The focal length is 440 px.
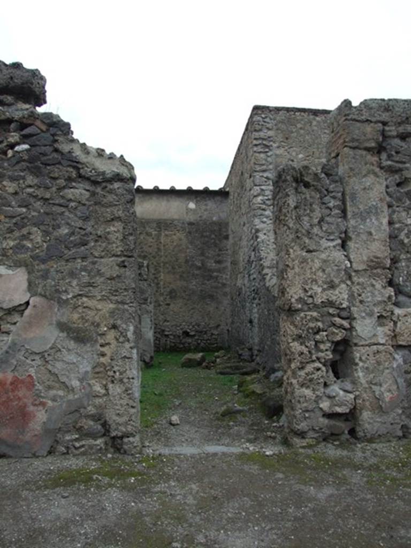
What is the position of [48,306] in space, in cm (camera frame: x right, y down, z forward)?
(-128, 27, 363)

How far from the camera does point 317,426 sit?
3758 mm

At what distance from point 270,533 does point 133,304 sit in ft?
6.57

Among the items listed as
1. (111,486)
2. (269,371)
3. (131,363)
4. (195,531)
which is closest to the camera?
(195,531)

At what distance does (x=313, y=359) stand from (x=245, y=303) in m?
6.67

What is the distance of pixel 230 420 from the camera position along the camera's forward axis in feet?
16.6

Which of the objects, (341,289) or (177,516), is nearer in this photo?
(177,516)

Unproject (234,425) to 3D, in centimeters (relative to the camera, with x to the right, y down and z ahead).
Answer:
(31, 165, 484)

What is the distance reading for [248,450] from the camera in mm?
3691

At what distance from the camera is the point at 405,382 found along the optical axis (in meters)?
3.87

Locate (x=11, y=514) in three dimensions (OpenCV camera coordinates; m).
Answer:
(-1.12, 1.38, 2.55)

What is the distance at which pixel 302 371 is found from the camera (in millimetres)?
3797

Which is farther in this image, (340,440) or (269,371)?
(269,371)

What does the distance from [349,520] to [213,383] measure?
511cm

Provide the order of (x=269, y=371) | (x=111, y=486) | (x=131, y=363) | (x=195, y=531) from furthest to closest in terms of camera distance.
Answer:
(x=269, y=371) > (x=131, y=363) > (x=111, y=486) > (x=195, y=531)

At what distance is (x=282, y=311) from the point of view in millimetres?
4047

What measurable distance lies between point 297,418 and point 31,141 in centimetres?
324

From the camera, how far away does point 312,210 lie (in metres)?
3.97

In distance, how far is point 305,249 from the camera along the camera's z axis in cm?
392

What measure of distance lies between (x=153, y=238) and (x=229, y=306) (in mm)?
3314

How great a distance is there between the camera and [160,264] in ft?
46.9

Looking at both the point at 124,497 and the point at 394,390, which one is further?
the point at 394,390

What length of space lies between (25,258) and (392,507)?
3.18m
